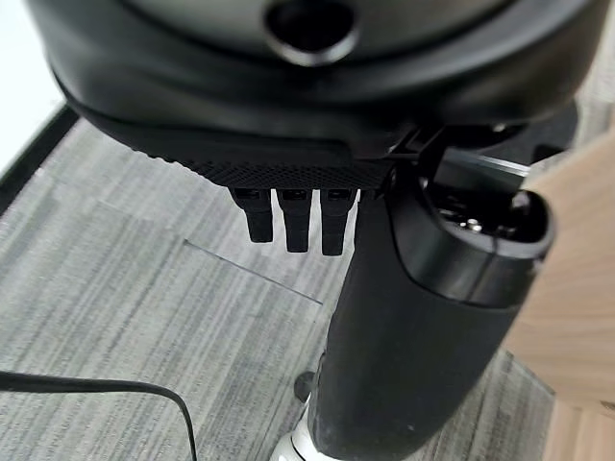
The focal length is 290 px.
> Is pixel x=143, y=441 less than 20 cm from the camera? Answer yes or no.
no
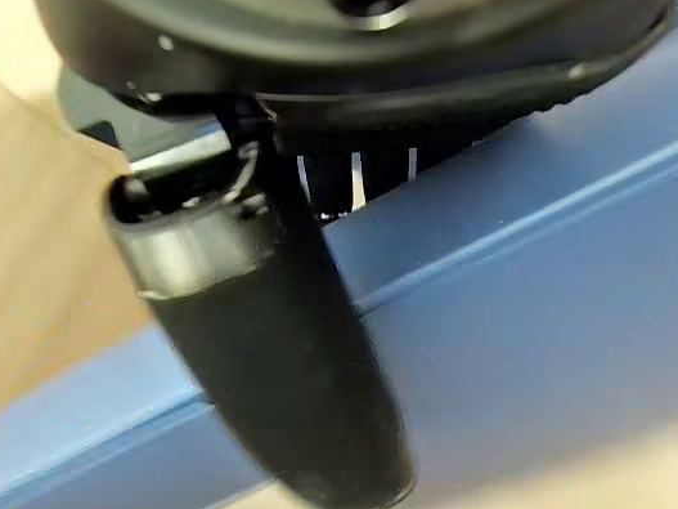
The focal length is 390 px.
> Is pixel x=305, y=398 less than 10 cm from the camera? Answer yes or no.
yes
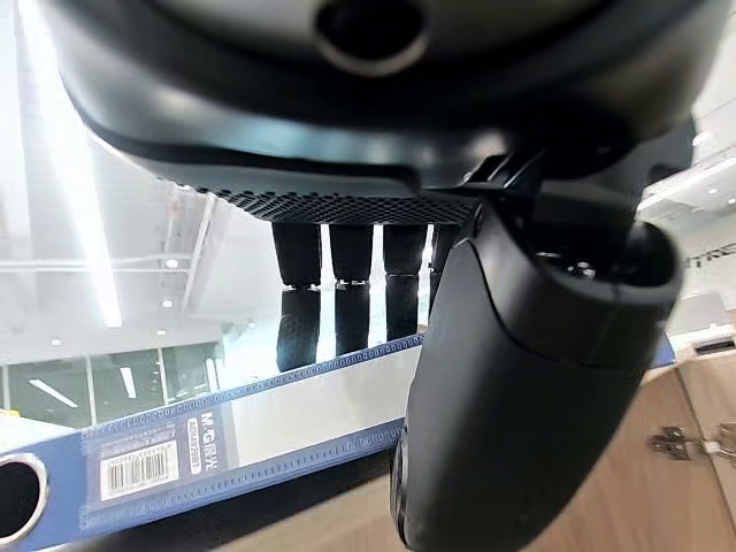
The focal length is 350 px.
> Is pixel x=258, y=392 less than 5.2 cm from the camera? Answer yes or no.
no
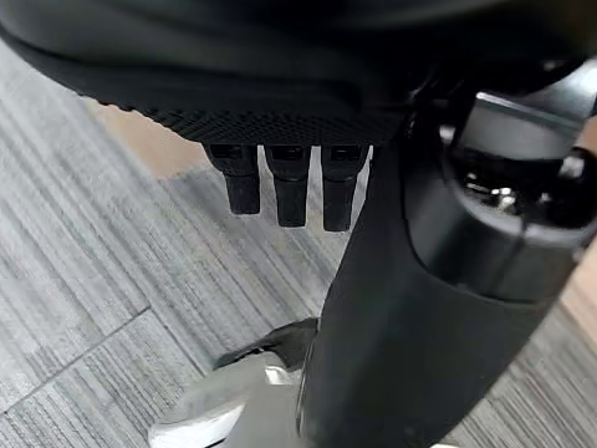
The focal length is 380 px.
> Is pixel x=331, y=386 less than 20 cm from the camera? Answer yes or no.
yes
